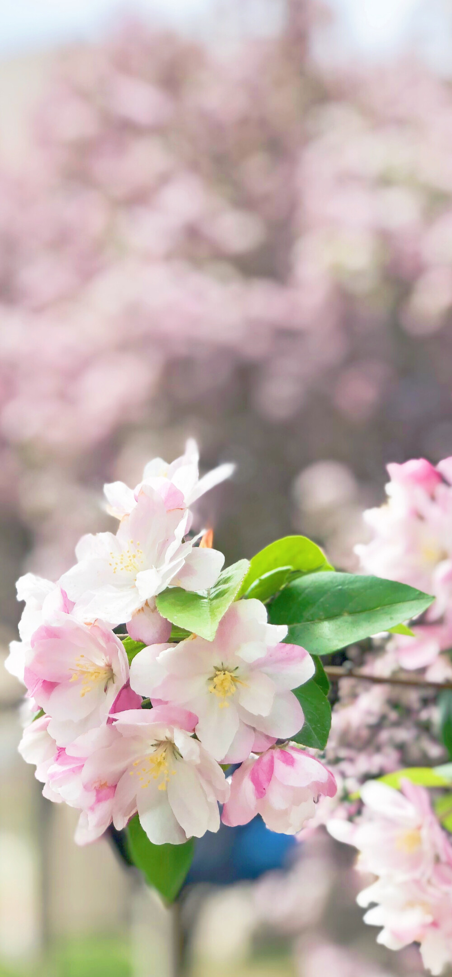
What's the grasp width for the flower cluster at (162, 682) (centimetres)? about 8.9 cm
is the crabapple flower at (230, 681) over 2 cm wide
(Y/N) Y
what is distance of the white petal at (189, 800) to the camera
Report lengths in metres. about 0.249 m
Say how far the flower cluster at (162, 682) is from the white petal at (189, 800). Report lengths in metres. about 0.032 m
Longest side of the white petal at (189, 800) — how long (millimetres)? about 20 mm
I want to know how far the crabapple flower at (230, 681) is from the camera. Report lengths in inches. about 9.7 in
